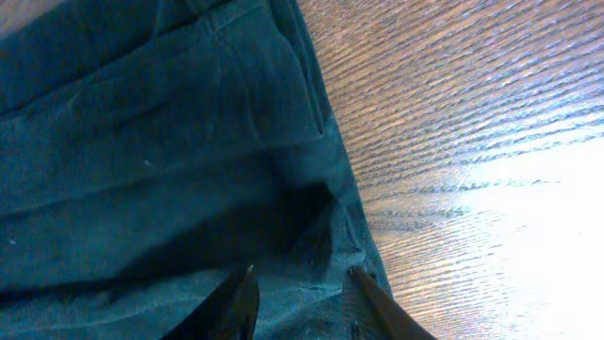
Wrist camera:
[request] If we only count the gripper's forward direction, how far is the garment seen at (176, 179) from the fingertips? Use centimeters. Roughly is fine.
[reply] 6
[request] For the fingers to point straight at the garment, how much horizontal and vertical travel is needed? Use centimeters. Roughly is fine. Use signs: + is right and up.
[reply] -6, +1
